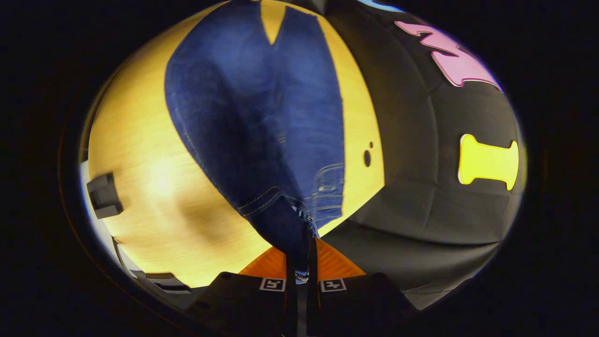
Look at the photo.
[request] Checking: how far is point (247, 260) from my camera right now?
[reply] 6.9 inches
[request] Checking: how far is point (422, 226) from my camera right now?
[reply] 15.8 inches
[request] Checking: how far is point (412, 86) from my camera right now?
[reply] 11.4 inches
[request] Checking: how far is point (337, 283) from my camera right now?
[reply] 2.1 inches
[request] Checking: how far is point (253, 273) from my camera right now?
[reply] 2.5 inches
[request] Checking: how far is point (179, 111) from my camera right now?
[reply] 3.3 inches
